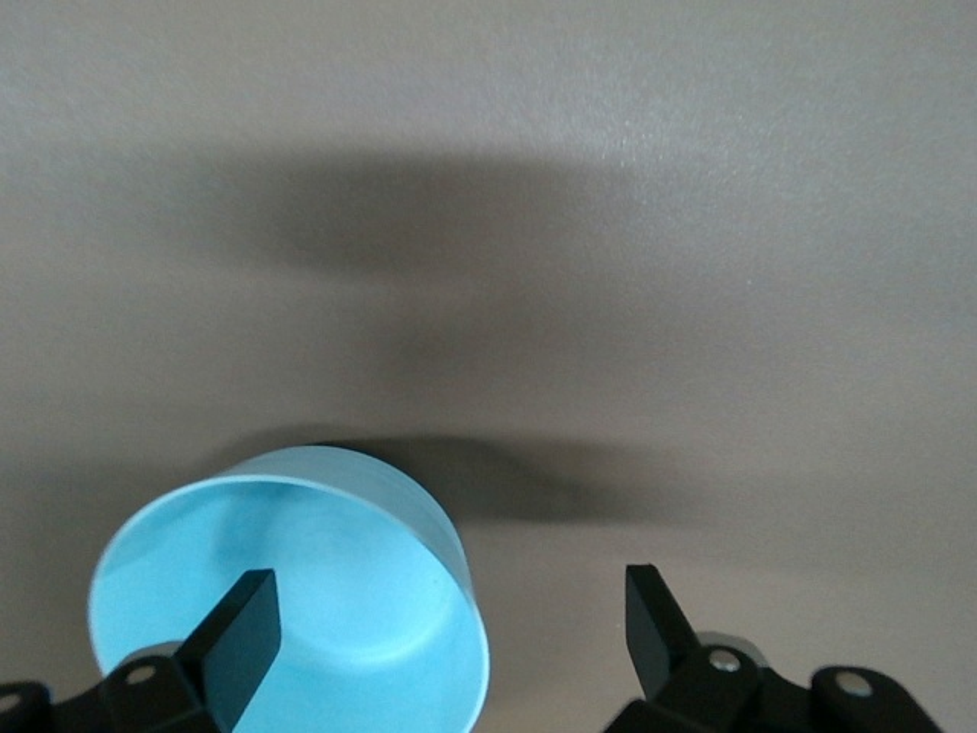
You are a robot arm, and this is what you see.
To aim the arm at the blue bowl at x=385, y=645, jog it 2.9 cm left and 5.1 cm down.
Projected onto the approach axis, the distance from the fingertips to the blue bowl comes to 5.3 cm.
